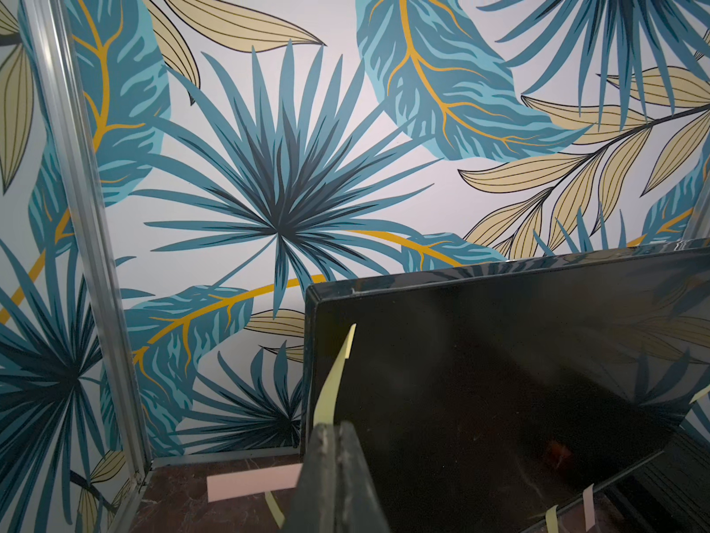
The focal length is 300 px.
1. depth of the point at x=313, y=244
56.3cm
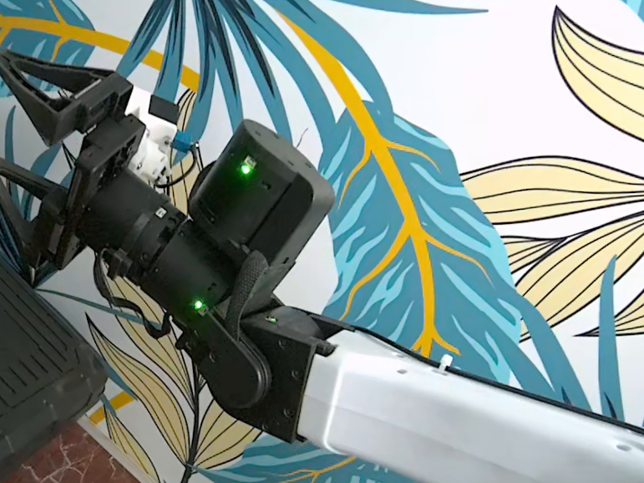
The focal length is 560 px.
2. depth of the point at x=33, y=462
52.3cm
